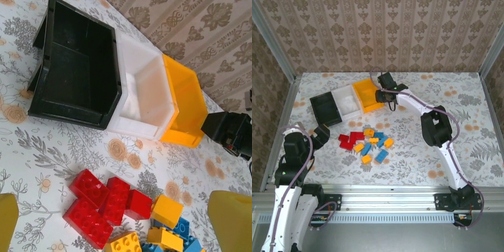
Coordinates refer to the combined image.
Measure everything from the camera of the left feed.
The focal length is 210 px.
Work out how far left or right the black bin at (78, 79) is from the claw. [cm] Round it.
About 6 centimetres to the left, I think.
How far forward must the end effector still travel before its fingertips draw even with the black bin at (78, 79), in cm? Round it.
Roughly 31 centimetres.
